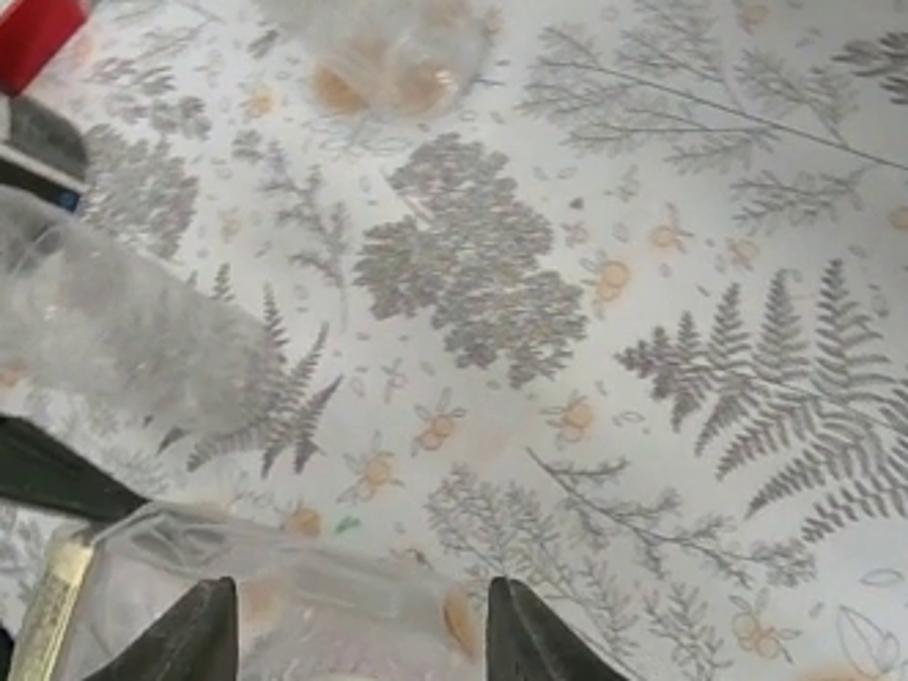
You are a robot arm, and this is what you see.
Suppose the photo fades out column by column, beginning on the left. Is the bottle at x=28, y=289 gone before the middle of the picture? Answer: Yes
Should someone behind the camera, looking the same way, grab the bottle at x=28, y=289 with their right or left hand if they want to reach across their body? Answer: Right
